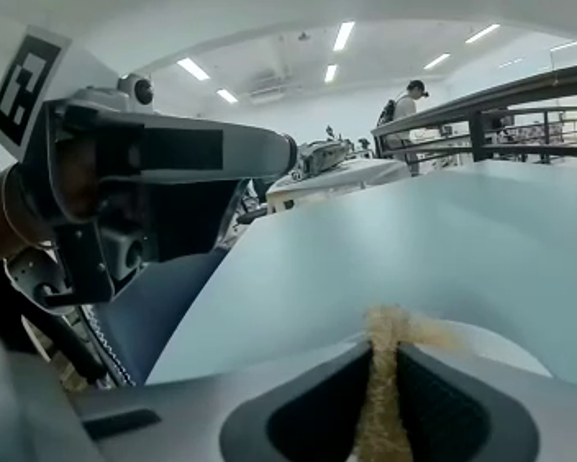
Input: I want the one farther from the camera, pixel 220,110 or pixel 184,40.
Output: pixel 220,110
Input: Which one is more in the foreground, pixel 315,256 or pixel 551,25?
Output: pixel 315,256
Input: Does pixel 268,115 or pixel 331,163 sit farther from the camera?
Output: pixel 268,115
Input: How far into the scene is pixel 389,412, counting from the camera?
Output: 0.3 ft
